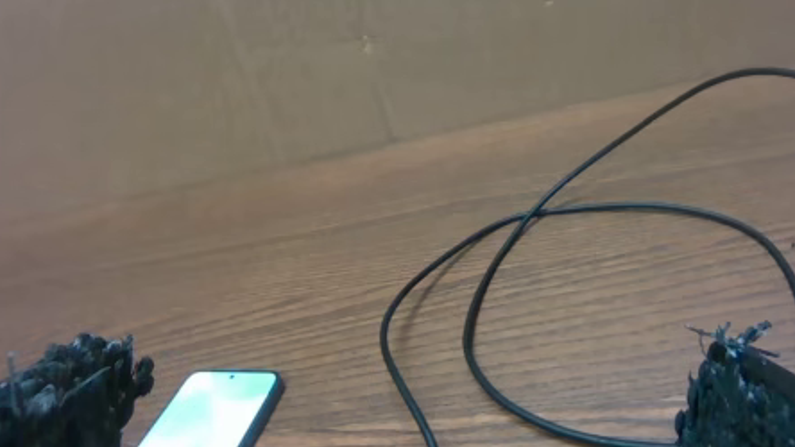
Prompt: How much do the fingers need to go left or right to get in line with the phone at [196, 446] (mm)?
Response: Left 130 mm.

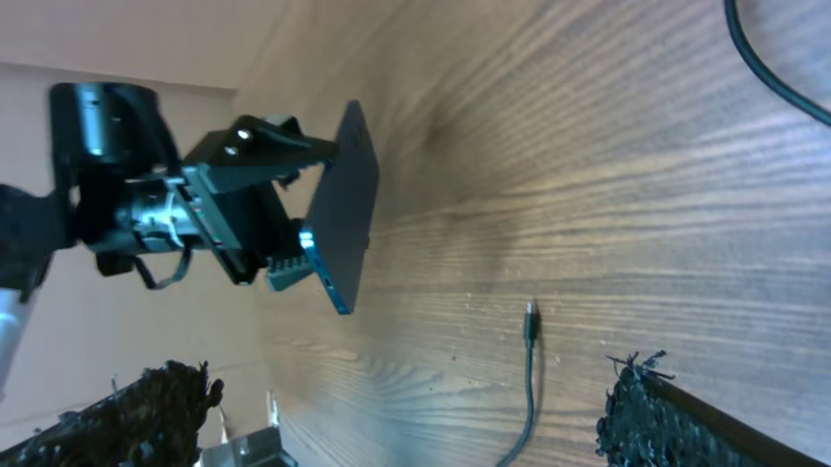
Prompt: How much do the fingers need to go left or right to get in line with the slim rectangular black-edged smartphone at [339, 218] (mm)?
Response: Left 46 mm.

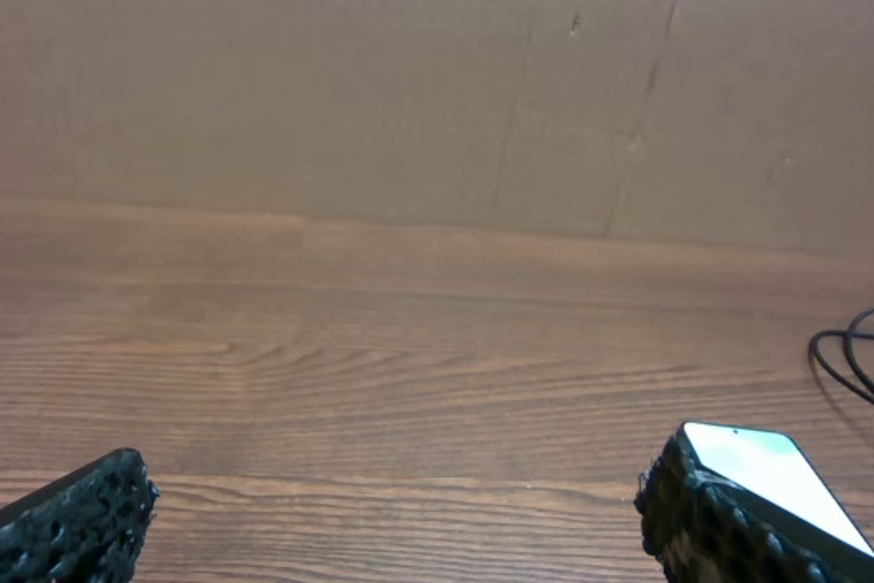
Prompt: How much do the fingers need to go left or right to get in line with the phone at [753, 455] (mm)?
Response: Right 222 mm.

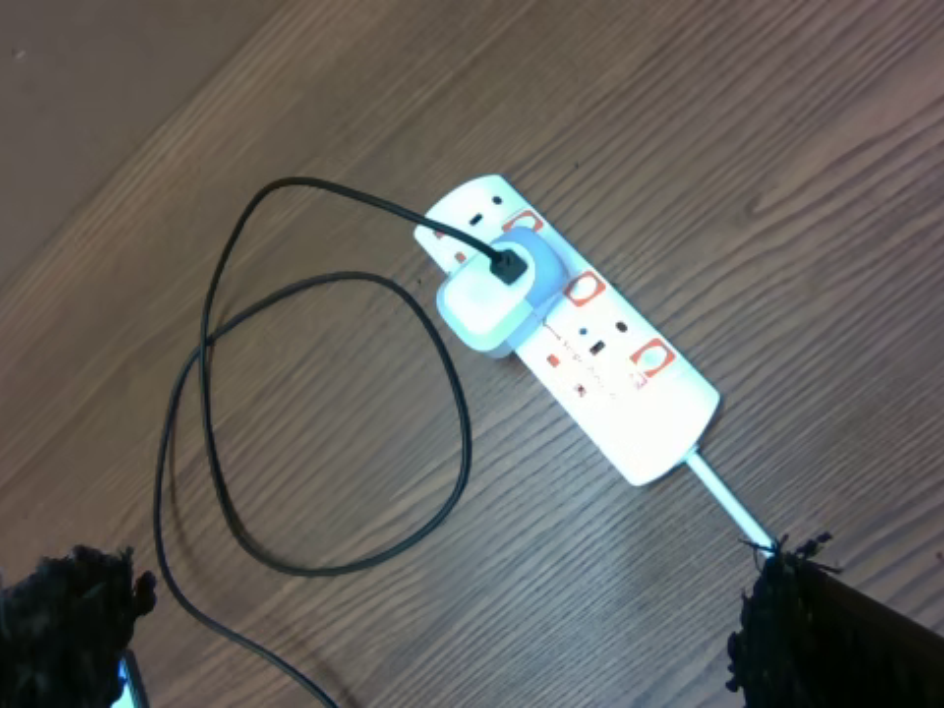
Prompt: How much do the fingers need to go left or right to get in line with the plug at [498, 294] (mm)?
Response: Right 26 mm.

